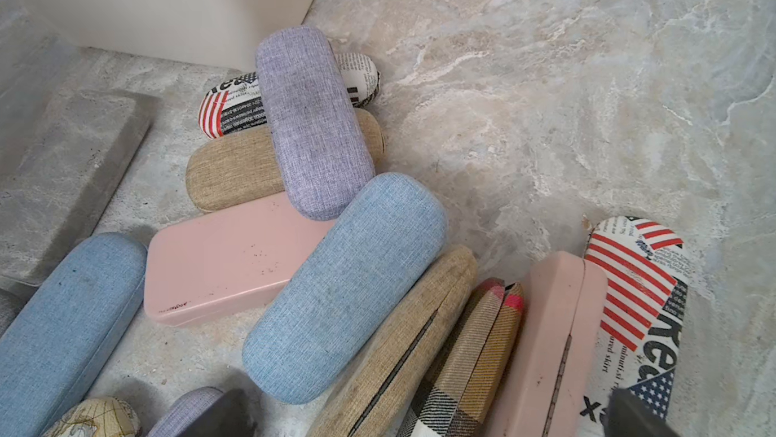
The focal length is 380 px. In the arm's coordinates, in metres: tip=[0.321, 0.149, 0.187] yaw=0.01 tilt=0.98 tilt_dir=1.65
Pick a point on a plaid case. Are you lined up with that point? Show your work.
Plaid case: pixel (455, 392)
Where the gripper would land if it went straight down: (446, 412)
Error right in the picture ≈ 0.005 m
Error up in the picture ≈ 0.008 m
Picture right, in the arm's axes = (cos(yaw), sin(yaw)) = (cos(0.01), sin(0.01)) = (1.000, 0.010)
Picture up, in the arm's axes = (-sin(yaw), cos(yaw)) = (-0.010, 1.000)
Move = error right × picture right + error up × picture up = 0.005 × (1.000, 0.010) + 0.008 × (-0.010, 1.000) = (0.005, 0.008) m
Goal = tip + move = (0.321, 0.149) + (0.005, 0.008) = (0.326, 0.157) m
Distance to move = √(0.005² + 0.008²) = 0.009 m
Lined up (within 0.02 m)? 0.009 < 0.02, so yes
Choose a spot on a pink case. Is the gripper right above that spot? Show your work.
Pink case: pixel (222, 261)
Where the gripper would land if it went straight down: (446, 412)
Error right in the picture ≈ -0.161 m
Error up in the picture ≈ 0.089 m
Picture right, in the arm's axes = (cos(yaw), sin(yaw)) = (cos(0.01), sin(0.01)) = (1.000, 0.010)
Picture up, in the arm's axes = (-sin(yaw), cos(yaw)) = (-0.010, 1.000)
Move = error right × picture right + error up × picture up = -0.161 × (1.000, 0.010) + 0.089 × (-0.010, 1.000) = (-0.162, 0.087) m
Goal = tip + move = (0.321, 0.149) + (-0.162, 0.087) = (0.159, 0.236) m
Distance to move = √((-0.162)² + 0.087²) = 0.184 m
Lined up (within 0.02 m)? 0.184 ≥ 0.02, so no
